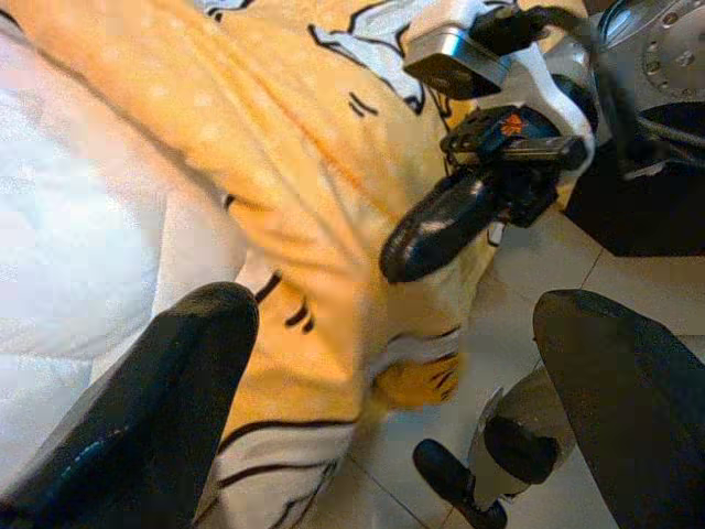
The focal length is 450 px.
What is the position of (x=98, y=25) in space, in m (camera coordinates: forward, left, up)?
(0.274, 0.158, 0.149)

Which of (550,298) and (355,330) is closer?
(550,298)

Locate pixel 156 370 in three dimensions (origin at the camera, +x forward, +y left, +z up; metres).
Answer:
(0.065, 0.029, -0.015)

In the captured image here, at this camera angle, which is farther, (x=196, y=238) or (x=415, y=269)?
(x=196, y=238)

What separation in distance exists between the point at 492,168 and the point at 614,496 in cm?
17.1

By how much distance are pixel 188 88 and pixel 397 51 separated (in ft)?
0.723

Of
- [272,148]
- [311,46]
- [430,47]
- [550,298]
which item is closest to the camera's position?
[550,298]

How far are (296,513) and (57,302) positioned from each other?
0.203 meters

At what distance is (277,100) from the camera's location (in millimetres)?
285

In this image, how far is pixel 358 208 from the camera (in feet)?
0.940

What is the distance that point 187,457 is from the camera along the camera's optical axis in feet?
0.233

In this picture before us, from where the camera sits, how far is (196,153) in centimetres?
25.1

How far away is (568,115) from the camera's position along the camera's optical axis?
0.206 meters

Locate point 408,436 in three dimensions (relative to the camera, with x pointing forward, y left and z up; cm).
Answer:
(77.9, -9.3, -29.7)

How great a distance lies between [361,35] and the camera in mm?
393

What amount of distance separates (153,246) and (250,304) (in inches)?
7.73

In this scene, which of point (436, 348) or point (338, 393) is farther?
point (436, 348)

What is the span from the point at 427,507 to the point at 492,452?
0.963 feet

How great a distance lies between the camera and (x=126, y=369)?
0.065m

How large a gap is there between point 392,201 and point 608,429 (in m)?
0.248

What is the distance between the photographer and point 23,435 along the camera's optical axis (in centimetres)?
21.7

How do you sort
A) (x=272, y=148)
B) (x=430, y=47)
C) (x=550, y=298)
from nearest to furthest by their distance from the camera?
(x=550, y=298) < (x=430, y=47) < (x=272, y=148)

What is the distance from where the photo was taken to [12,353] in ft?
0.719
